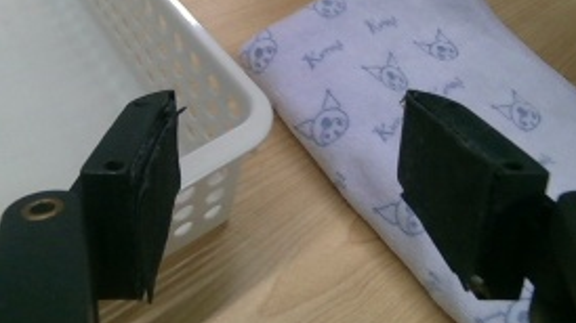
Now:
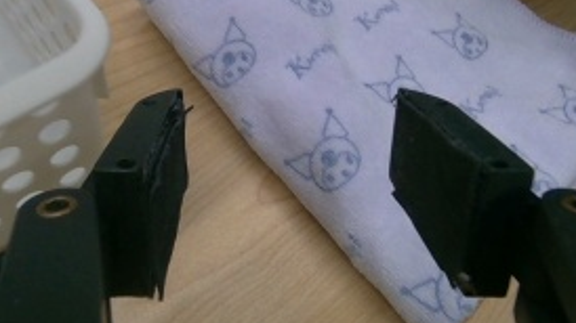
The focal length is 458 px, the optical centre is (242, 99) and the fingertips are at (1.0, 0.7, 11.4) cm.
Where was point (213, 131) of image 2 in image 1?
[309, 181]
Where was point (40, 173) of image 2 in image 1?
[196, 223]
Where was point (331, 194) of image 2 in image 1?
[414, 237]
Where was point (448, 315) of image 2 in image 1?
out of view
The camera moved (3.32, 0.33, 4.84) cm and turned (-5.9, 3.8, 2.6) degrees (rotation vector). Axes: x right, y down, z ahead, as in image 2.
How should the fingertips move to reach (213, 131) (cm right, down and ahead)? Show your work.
Match in image 1: (309, 181)
Lens distortion: small
Without the rotation = (309, 181) rotated by (5.9, -3.8, -2.6) degrees = (280, 130)
Parallax in x = 280 - 213 = 67 px
Pixels from centre = 280 - 242 = 38 px
Depth = (focal length * move right - pixels from centre * move ahead) / parallax = (458 * 3.32 - 38 * 4.84) / 67 = (1520.56 - 183.92) / 67 = 1336.64 / 67 = 19.9 cm
Right of the camera = (x - centre x) * depth / focal length = (213 - 242) * 19.9 / 458 = -1.3 cm
Down from the camera = (y - centre y) * depth / focal length = (131 - 99) * 19.9 / 458 = 1.4 cm
From the fingertips = (right, down, depth) - fingertips = (-1.3, 1.4, 19.9) - (1.0, 0.7, 11.4) = (-2.3, 0.7, 8.5) cm
Is that point where the fingertips would close? no
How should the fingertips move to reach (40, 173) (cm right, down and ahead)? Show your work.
Match in image 1: (196, 223)
Lens distortion: small
Without the rotation = (196, 223) rotated by (5.9, -3.8, -2.6) degrees = (171, 177)
Parallax in x = 171 - 40 = 131 px
Pixels from centre = 171 - 242 = -71 px
Depth = (focal length * move right - pixels from centre * move ahead) / parallax = (458 * 3.32 - (-71) * 4.84) / 131 = (1520.56 - (-343.64)) / 131 = 1864.2 / 131 = 14.2 cm
Right of the camera = (x - centre x) * depth / focal length = (40 - 242) * 14.2 / 458 = -6.3 cm
Down from the camera = (y - centre y) * depth / focal length = (173 - 99) * 14.2 / 458 = 2.3 cm
From the fingertips = (right, down, depth) - fingertips = (-6.3, 2.3, 14.2) - (1.0, 0.7, 11.4) = (-7.3, 1.6, 2.8) cm
Is that point where the fingertips would close? no
